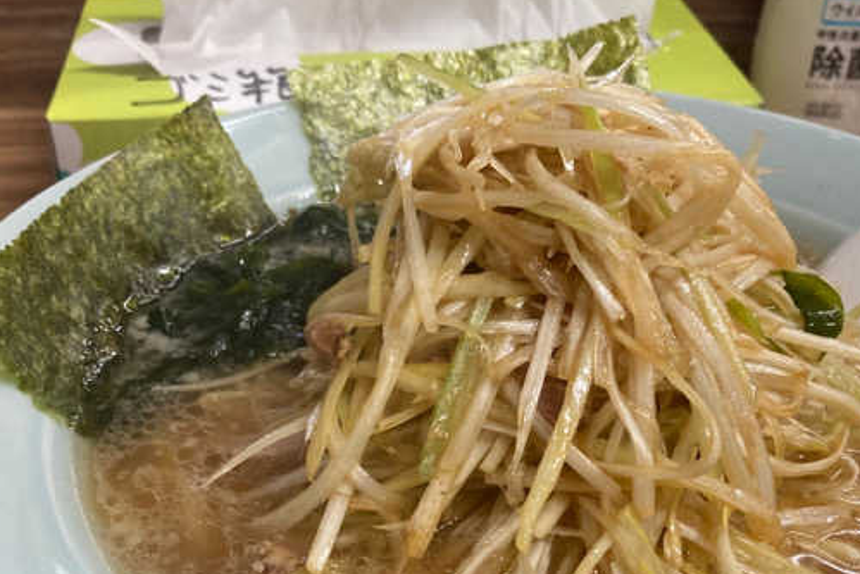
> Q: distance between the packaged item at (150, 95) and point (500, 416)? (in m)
approximately 0.183 metres
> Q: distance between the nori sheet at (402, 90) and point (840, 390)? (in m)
approximately 0.157 metres
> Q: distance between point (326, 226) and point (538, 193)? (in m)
approximately 0.102 metres
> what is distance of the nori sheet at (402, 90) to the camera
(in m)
approximately 0.435 metres
